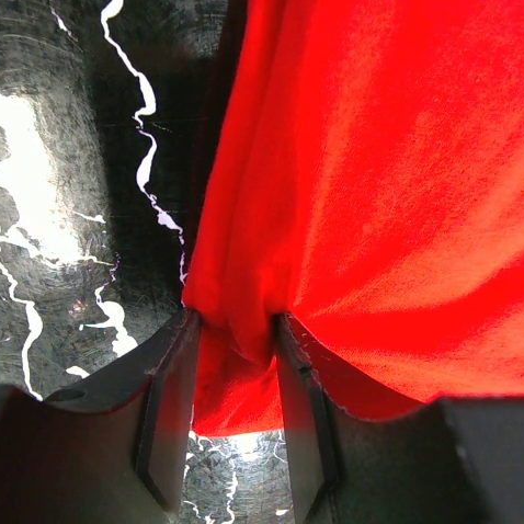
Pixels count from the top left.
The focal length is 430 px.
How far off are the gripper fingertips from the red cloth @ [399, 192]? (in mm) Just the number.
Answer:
68
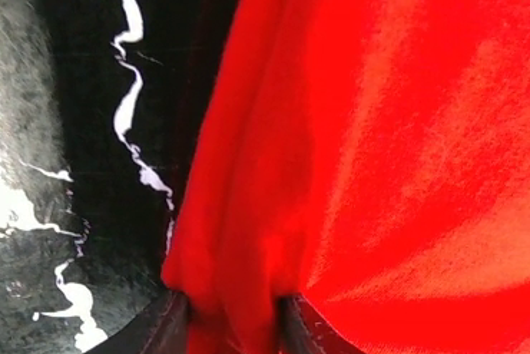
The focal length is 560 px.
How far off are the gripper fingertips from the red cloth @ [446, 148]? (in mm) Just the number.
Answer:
67
